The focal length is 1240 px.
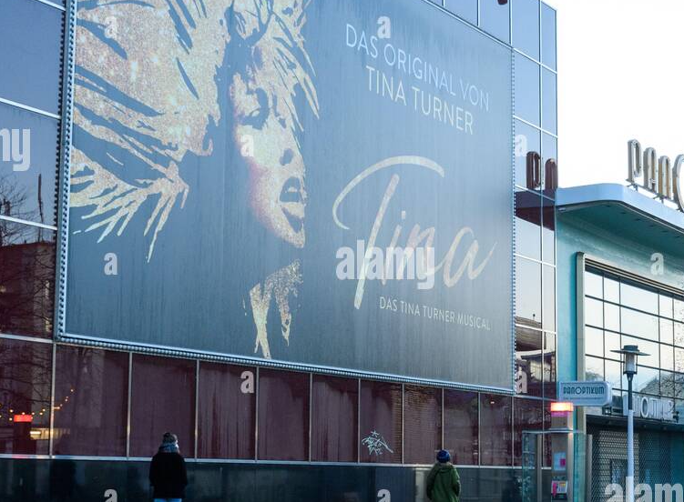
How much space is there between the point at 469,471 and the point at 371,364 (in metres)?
4.90

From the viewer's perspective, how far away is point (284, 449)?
23887 mm

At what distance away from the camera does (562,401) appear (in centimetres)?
2080

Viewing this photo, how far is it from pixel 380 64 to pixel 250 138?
5426 mm

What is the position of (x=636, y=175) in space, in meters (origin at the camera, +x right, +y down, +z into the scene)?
(8.48, -2.19, 35.49)

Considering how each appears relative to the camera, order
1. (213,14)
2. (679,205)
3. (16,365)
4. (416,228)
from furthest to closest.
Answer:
1. (679,205)
2. (416,228)
3. (213,14)
4. (16,365)

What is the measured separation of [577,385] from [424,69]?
39.3 feet

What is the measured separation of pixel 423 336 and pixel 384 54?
21.2ft

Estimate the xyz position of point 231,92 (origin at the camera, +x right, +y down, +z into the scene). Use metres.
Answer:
(-2.05, -2.96, 23.36)

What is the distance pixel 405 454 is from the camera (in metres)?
27.4

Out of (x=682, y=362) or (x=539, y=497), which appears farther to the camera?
(x=682, y=362)

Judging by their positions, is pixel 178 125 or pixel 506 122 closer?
pixel 178 125

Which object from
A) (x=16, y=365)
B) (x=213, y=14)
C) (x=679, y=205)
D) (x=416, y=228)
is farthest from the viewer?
(x=679, y=205)

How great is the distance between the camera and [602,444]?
3702 centimetres

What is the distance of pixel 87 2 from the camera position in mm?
20632

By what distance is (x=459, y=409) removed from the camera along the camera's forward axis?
29.3 meters

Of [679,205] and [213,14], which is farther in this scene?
[679,205]

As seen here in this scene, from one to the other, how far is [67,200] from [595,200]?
1760cm

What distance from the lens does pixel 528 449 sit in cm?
2313

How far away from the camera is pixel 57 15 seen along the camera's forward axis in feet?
66.5

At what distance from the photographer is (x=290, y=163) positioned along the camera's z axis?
974 inches

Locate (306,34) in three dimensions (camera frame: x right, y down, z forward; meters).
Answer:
(-0.72, -4.46, 25.66)

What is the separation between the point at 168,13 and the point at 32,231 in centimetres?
506
